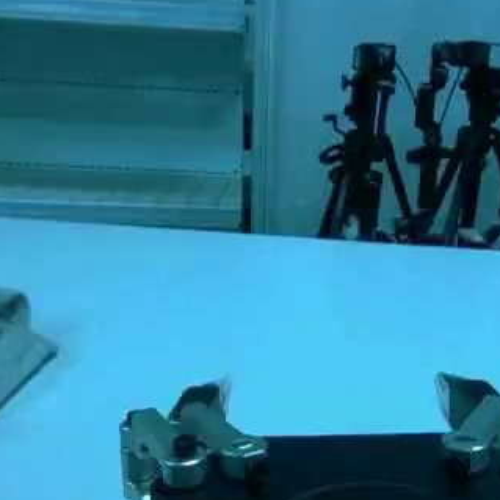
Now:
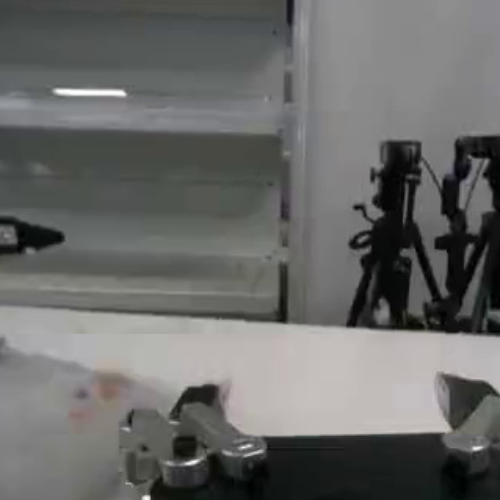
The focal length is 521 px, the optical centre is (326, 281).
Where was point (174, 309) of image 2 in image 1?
[132, 222]
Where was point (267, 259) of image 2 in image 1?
[230, 173]
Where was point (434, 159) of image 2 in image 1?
[409, 66]
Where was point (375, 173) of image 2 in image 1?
[347, 80]
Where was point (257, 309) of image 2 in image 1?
[220, 223]
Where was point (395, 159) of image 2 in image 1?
[368, 63]
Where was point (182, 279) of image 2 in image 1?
[141, 192]
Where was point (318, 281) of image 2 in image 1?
[287, 197]
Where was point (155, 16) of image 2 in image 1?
out of view
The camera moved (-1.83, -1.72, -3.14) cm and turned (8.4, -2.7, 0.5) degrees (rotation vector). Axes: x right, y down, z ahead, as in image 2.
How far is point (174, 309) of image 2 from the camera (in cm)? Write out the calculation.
Same point in image 1: (132, 222)
Lens distortion: small
With the camera's turn undone = (132, 222) rotated by (-8.4, 2.7, -0.5) degrees = (160, 301)
Shift in x = 160 − 174 = -14 px
Pixels from centre = 160 − 326 = -166 px
Depth = (focal length × move right − pixels from centre × move ahead) ÷ shift = (521 × (-1.83) − (-166) × (-3.14)) ÷ (-14) = (-953.43 − 521.24) ÷ (-14) = -1474.67 ÷ (-14) = 105.3 cm
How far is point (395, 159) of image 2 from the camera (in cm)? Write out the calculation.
Same point in image 1: (368, 63)
Lens distortion: small
With the camera's turn undone = (368, 63) rotated by (-8.4, 2.7, -0.5) degrees = (389, 147)
Shift in y = 147 − 159 = -12 px
Pixels from centre = 147 − 281 = -134 px
Depth = (focal length × move down − pixels from centre × move ahead) ÷ shift = (521 × (-1.72) − (-134) × (-3.14)) ÷ (-12) = (-896.12 − 420.76) ÷ (-12) = -1316.88 ÷ (-12) = 109.7 cm
